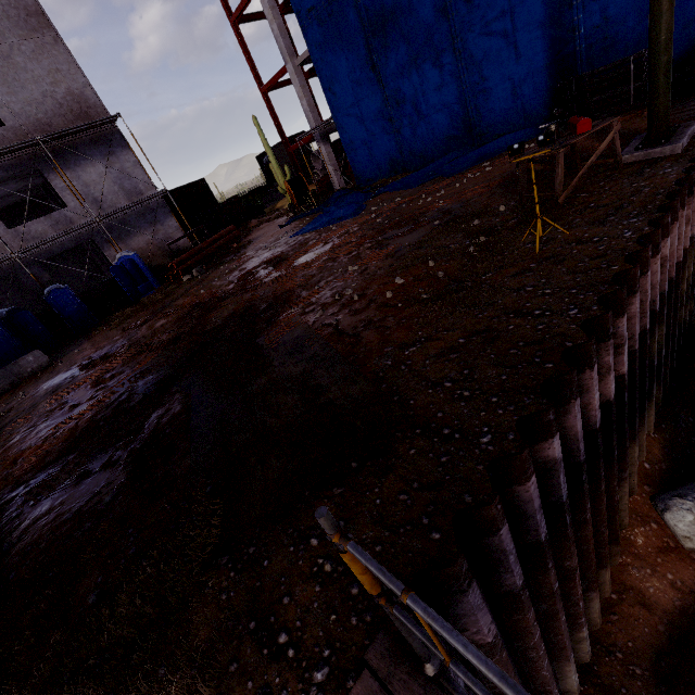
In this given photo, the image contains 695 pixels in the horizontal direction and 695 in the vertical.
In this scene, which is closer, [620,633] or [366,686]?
[366,686]

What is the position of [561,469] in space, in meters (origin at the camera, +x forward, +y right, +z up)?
(3.34, 2.06, -1.17)

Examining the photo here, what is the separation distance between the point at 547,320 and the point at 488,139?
46.9 feet

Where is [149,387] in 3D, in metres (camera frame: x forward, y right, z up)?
(7.32, -4.18, -0.84)

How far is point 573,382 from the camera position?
10.5 ft

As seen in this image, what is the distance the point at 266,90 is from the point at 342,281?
2455cm

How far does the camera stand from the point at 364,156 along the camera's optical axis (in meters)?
19.7

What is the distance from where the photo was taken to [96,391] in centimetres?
881

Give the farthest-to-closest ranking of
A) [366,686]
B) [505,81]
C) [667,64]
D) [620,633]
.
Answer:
[505,81], [667,64], [620,633], [366,686]

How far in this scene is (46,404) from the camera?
30.1ft

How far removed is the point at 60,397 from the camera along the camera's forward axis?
9172mm

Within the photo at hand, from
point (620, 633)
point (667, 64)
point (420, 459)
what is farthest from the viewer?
point (667, 64)

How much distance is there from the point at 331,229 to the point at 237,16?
20159 mm

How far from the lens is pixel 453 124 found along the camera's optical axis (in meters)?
15.4

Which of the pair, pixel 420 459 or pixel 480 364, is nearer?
pixel 420 459

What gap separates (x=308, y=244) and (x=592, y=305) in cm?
1122

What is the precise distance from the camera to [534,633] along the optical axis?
351 centimetres

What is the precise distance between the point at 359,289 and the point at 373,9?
15375mm

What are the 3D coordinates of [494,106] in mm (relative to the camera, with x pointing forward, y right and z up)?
(13906, 5888, 9626)

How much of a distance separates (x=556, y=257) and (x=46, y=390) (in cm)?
1354

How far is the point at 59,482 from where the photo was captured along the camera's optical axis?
5.36 m

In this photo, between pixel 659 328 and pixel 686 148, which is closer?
pixel 659 328

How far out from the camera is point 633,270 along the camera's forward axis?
160 inches
